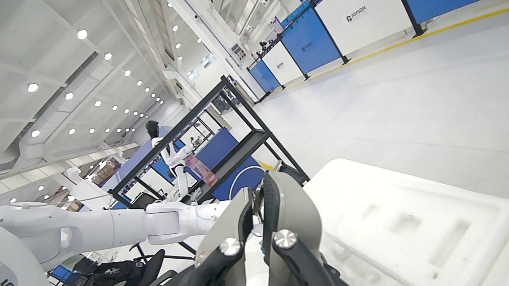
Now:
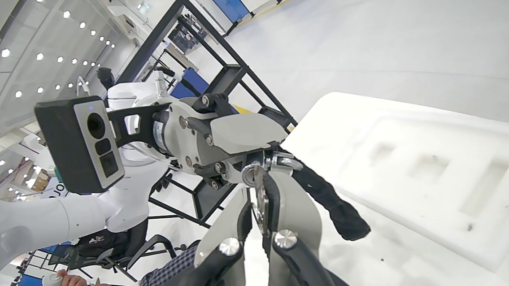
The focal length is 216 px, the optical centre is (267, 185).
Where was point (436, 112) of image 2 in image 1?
[415, 181]
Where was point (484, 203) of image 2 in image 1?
[447, 256]
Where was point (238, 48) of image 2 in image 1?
[266, 115]
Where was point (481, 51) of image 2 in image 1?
[483, 127]
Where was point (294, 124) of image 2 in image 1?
[307, 180]
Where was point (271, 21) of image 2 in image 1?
[299, 93]
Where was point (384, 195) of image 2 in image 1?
[369, 245]
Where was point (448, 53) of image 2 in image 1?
[453, 128]
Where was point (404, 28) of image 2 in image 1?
[413, 105]
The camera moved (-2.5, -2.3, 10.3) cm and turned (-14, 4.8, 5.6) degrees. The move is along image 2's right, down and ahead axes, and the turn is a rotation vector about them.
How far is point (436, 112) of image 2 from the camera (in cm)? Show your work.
Match in image 1: (415, 181)
Lens distortion: too large to triangulate
Depth ≈ 38.1 cm
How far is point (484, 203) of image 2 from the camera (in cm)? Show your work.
Match in image 1: (447, 256)
Lens distortion: too large to triangulate
Depth ≈ 27.8 cm
